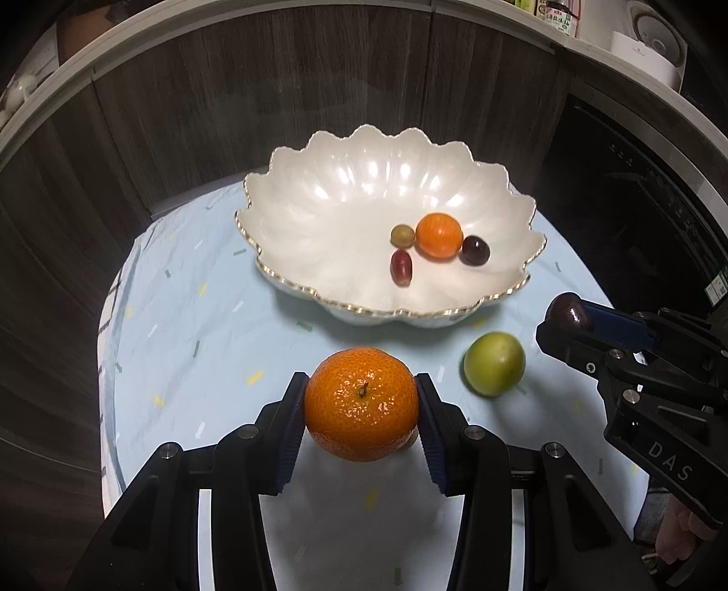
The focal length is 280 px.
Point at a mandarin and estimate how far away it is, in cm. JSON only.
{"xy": [360, 401], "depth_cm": 9.2}
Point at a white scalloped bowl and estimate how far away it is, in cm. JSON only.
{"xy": [319, 218], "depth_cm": 29.3}
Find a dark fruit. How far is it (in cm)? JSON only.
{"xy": [476, 251], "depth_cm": 24.4}
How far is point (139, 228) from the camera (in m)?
0.441
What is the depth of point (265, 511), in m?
0.146
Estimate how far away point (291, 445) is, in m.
0.082
